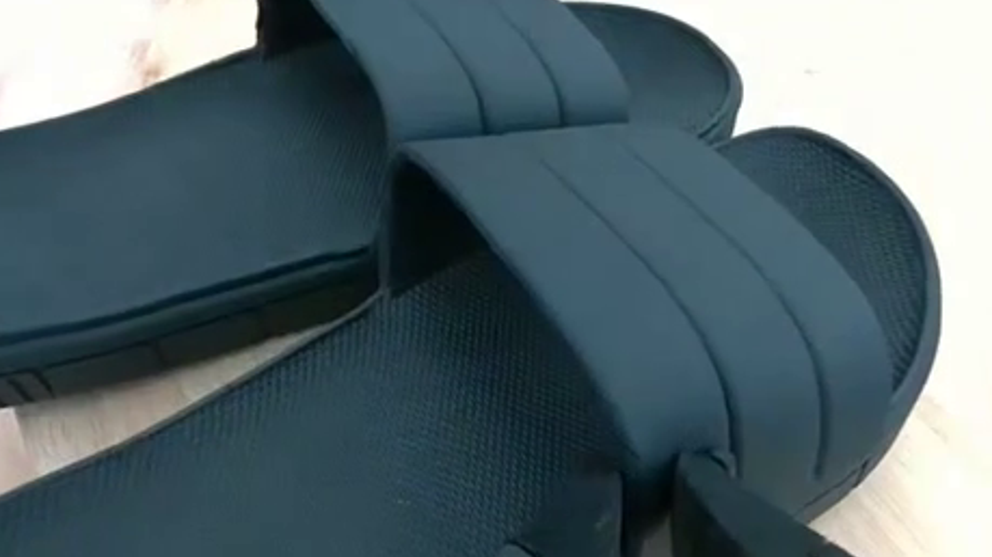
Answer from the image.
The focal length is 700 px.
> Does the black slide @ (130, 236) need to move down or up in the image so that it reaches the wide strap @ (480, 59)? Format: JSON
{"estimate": "up"}
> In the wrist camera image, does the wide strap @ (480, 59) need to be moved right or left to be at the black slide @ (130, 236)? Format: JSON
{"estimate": "left"}
